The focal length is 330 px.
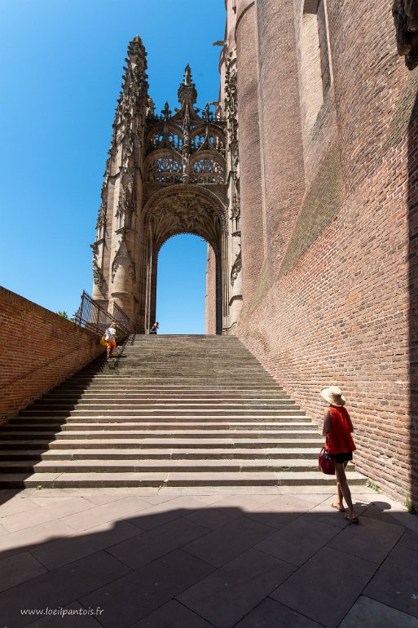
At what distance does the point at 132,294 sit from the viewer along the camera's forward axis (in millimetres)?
19422

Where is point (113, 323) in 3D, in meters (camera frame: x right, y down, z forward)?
(-3.95, 0.39, 13.74)

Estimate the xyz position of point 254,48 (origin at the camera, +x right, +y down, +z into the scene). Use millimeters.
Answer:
(2513, -14608, 18266)

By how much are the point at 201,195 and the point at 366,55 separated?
18942 millimetres

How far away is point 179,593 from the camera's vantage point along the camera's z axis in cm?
227

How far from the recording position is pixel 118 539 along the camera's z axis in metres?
3.03

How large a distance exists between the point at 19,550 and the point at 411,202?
5.43 metres

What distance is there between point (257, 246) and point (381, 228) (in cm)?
1082

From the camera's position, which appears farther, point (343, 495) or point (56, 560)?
point (343, 495)

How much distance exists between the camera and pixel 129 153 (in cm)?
2075

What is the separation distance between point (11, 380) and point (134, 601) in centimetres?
570

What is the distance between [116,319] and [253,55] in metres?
16.2

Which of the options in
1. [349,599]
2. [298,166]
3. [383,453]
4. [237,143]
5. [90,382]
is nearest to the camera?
[349,599]

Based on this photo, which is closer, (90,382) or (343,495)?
(343,495)

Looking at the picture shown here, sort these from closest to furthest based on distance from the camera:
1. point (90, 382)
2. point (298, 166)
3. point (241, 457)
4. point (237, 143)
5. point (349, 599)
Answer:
point (349, 599) < point (241, 457) < point (90, 382) < point (298, 166) < point (237, 143)

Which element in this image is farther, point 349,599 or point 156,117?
point 156,117

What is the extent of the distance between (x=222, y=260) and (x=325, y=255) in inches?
669

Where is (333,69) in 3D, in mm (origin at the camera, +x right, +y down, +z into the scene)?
(2706, -5298, 7199)

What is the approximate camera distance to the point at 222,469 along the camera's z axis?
5.01m

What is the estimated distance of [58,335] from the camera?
344 inches

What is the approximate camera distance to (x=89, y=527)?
330cm

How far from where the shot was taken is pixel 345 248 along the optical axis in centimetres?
579

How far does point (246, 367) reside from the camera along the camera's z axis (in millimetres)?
10578
